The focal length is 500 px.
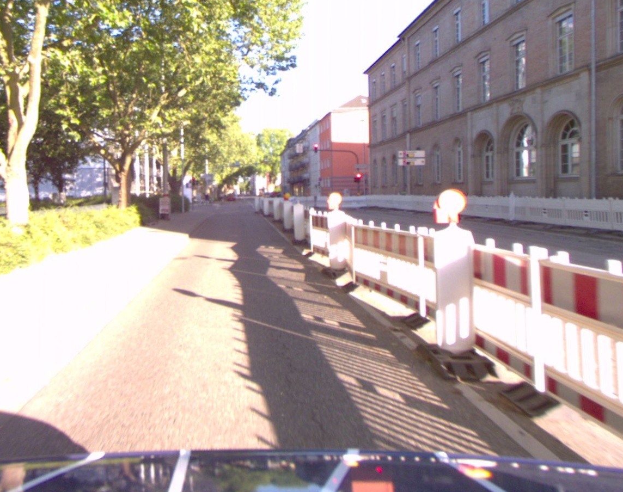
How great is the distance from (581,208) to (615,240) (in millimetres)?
2584

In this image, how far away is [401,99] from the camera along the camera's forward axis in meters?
43.7

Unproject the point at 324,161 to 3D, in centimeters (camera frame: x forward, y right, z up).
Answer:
(7588, 107, 1265)

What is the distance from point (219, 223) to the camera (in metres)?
26.5

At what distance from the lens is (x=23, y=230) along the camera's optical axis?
1043 cm

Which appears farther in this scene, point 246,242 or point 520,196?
point 520,196

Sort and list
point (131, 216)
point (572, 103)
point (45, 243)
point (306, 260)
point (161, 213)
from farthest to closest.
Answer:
1. point (161, 213)
2. point (572, 103)
3. point (131, 216)
4. point (306, 260)
5. point (45, 243)

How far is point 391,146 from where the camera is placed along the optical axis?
154 feet

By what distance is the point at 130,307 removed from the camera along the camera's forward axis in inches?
295

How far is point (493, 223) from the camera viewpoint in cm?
2369

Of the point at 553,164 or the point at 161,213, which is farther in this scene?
the point at 161,213

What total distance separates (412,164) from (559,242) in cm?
2011

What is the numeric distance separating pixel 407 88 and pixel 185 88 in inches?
875

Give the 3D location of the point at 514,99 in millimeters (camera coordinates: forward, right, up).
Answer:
(26737, 9281, 7194)

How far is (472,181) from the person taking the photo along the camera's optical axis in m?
31.4

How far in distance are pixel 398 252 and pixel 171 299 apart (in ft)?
12.2

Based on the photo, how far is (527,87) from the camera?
85.2 ft

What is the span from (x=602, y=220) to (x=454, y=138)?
52.8ft

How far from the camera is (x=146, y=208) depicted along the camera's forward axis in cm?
2236

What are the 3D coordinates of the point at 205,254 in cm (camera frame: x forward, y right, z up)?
(1405, -316, -25)

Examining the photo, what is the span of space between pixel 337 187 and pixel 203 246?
55400mm

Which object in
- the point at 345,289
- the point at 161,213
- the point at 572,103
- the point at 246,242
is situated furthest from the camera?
the point at 161,213

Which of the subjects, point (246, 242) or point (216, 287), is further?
point (246, 242)
